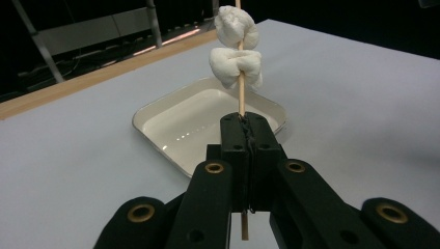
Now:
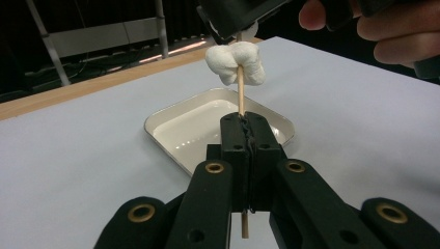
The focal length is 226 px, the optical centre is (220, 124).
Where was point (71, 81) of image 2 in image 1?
[65, 79]
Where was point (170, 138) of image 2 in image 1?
[160, 132]
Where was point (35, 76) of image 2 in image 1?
[29, 76]
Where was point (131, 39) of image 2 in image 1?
[122, 32]
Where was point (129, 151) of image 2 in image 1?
[118, 149]
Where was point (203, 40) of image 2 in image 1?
[197, 28]
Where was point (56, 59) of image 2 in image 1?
[48, 57]
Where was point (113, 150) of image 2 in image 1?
[102, 149]
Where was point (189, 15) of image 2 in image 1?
[180, 2]
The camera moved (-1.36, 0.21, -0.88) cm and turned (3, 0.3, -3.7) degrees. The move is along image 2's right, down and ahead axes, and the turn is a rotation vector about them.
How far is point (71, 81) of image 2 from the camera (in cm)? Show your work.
In image 1: (65, 79)
Lens distortion: small
Without the rotation = (65, 79) rotated by (-3, -0.3, 3.7) degrees = (68, 81)
Disparity in x = 68 - 71 = -3 px, too small to triangulate
Estimated depth ≈ 163.3 cm
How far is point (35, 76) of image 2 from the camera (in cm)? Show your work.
In image 1: (29, 76)
Lens distortion: small
Without the rotation = (29, 76) rotated by (-3, -0.3, 3.7) degrees = (32, 76)
Disparity in x = 32 - 35 = -3 px, too small to triangulate
Estimated depth ≈ 170.8 cm
